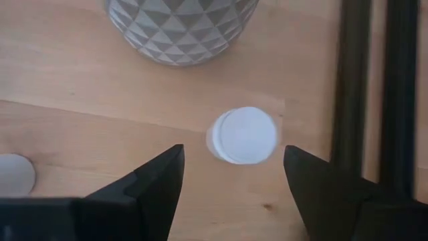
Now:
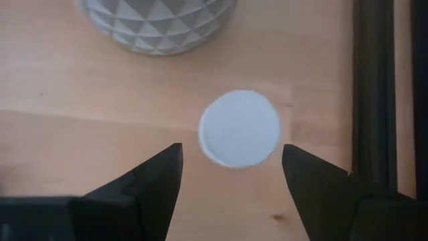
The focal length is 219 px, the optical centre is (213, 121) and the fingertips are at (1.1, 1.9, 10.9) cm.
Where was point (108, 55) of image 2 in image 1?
[130, 63]
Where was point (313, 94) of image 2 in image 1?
[301, 106]
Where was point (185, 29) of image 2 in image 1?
[203, 50]
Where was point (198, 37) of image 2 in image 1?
[211, 54]
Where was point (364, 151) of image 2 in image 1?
[340, 154]
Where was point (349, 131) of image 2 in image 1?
[329, 138]
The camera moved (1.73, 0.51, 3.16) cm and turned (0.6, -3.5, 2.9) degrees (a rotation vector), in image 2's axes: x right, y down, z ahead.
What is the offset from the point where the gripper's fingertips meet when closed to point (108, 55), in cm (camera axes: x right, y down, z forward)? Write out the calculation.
Same point in image 1: (130, 63)
Lens distortion: small
With the camera's turn undone = (130, 63) rotated by (-0.6, 3.5, -2.9) degrees = (142, 70)
Shift in x = 142 - 108 = 34 px
Pixels from centre = 142 - 213 = -71 px
Depth = (focal length × move right - pixels from centre × move ahead) / shift = (219 × 1.73 - (-71) × 3.16) / 34 = (378.87 - (-224.36)) / 34 = 603.23 / 34 = 17.7 cm
Right of the camera = (x - centre x) × depth / focal length = (108 - 213) × 17.7 / 219 = -8.5 cm
Down from the camera = (y - centre y) × depth / focal length = (55 - 121) × 17.7 / 219 = -5.3 cm
From the fingertips = (right, down, depth) - fingertips = (-8.5, -5.3, 17.7) - (1.1, 1.9, 10.9) = (-9.6, -7.2, 6.8) cm
Between the fingers? no
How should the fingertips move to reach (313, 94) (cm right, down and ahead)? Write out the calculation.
Same point in image 1: (301, 106)
Lens distortion: small
With the camera's turn undone = (301, 106) rotated by (-0.6, 3.5, -2.9) degrees = (316, 103)
Shift in y = 103 - 94 = 9 px, too small to triangulate
Estimated depth ≈ 17.1 cm
Right of the camera = (x - centre x) × depth / focal length = (313 - 213) × 17.1 / 219 = 7.8 cm
Down from the camera = (y - centre y) × depth / focal length = (94 - 121) × 17.1 / 219 = -2.1 cm
From the fingertips = (right, down, depth) - fingertips = (7.8, -2.1, 17.1) - (1.1, 1.9, 10.9) = (6.7, -4.0, 6.2) cm
Between the fingers? no
